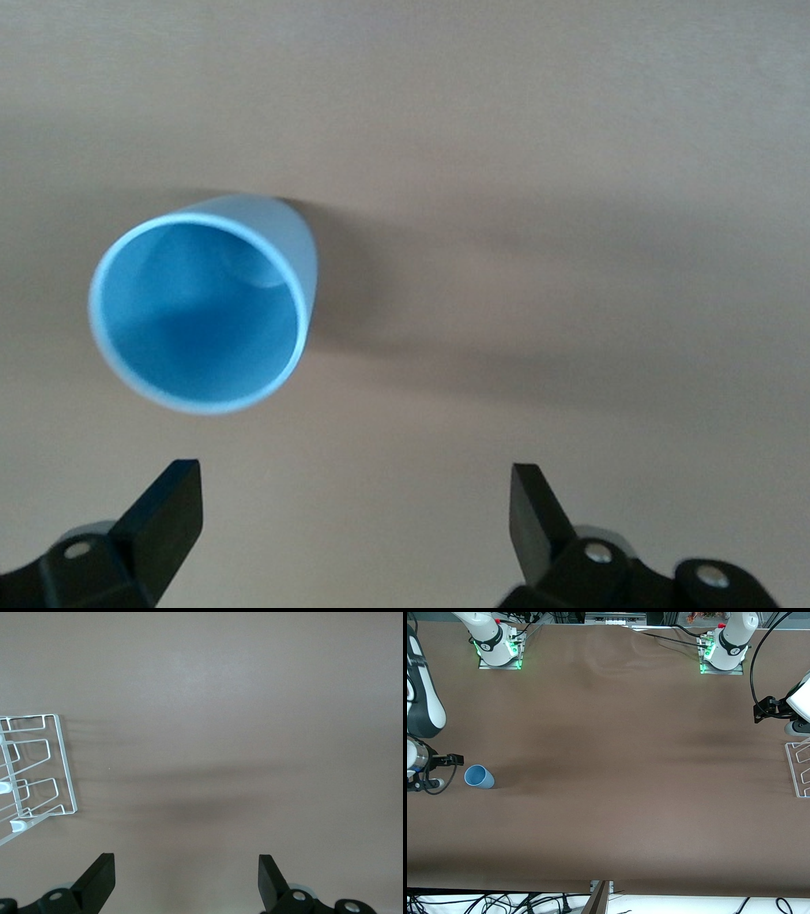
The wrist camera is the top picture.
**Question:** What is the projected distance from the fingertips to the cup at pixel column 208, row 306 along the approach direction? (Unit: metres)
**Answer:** Still 0.108 metres.

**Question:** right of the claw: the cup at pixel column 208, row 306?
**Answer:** Nope.

